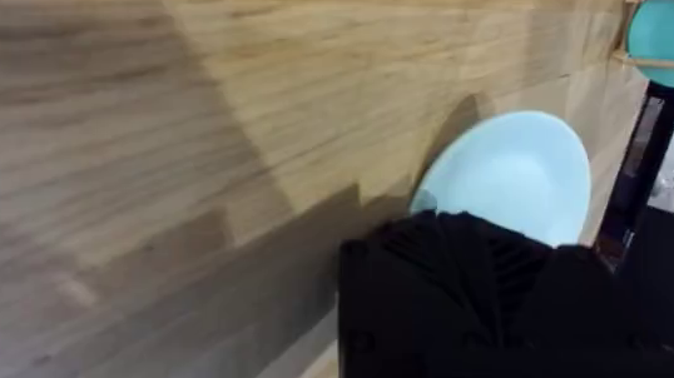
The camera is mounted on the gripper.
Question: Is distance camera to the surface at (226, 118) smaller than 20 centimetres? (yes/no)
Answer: yes

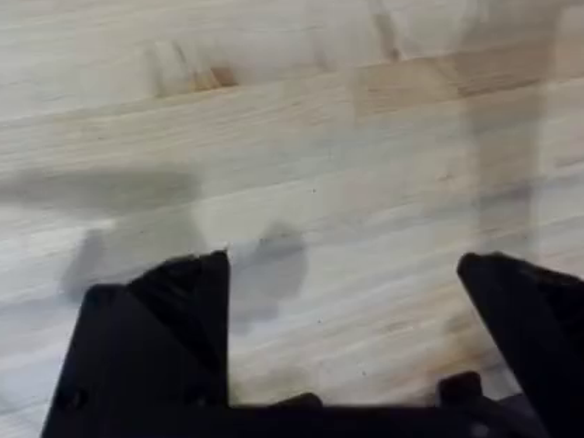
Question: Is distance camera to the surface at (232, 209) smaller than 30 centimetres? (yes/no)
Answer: no

